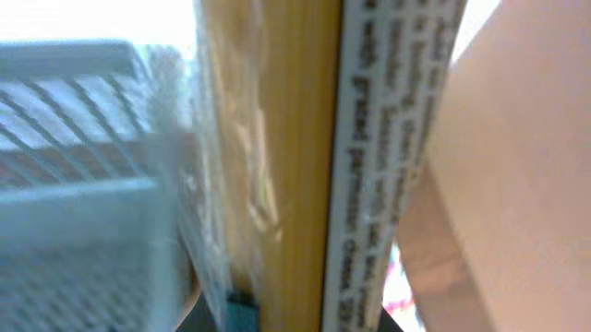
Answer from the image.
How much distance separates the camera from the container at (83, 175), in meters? Its depth is about 0.446 m.
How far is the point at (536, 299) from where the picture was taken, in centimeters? That's 38.7 cm.
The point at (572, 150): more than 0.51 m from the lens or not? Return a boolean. False
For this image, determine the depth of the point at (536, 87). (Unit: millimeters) Its depth is about 353 mm.
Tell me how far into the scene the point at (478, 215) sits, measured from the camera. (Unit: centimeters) The point at (478, 215) sits about 46.9 cm away.
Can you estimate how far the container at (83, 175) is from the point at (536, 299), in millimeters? 653 mm or so.
